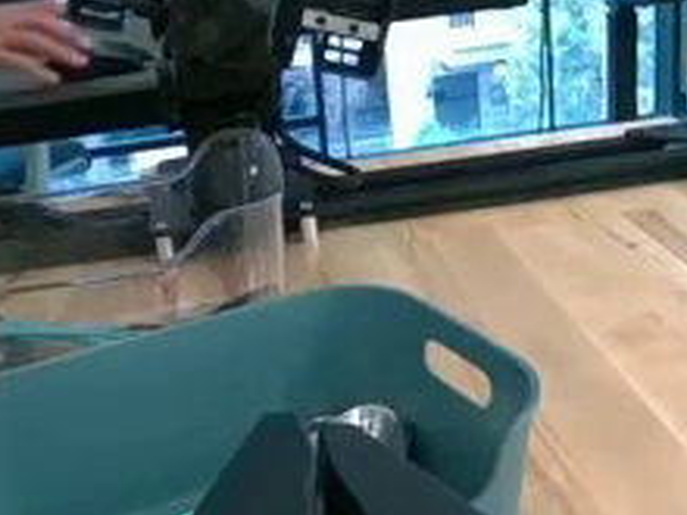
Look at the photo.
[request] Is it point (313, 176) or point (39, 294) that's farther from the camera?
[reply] point (313, 176)
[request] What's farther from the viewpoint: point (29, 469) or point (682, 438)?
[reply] point (682, 438)
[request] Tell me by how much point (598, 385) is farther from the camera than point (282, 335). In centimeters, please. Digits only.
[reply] 7.3
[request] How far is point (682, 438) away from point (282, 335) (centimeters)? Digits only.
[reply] 17.8
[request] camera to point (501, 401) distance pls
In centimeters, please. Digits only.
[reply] 36.1
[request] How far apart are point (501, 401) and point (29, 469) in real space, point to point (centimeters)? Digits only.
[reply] 18.2
